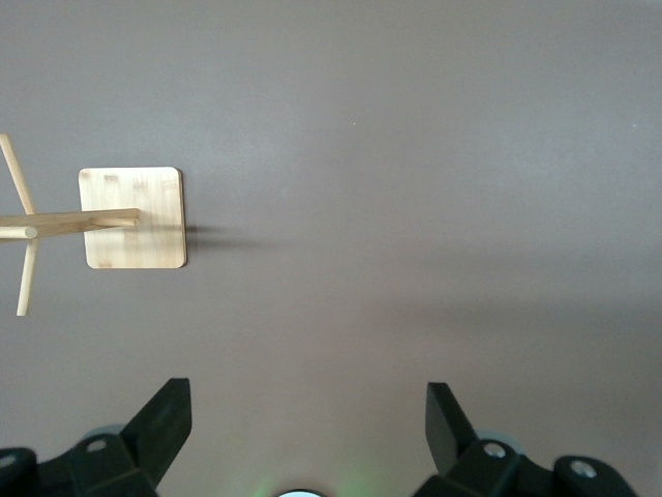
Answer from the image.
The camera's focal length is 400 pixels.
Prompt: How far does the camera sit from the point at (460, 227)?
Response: about 64.2 cm

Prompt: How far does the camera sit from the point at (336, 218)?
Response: about 64.2 cm

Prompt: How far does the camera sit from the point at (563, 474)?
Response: about 9.4 cm

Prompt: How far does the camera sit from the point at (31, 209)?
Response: about 41.7 cm

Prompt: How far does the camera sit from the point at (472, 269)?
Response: about 65.1 cm

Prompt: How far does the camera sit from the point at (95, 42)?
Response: about 60.9 cm

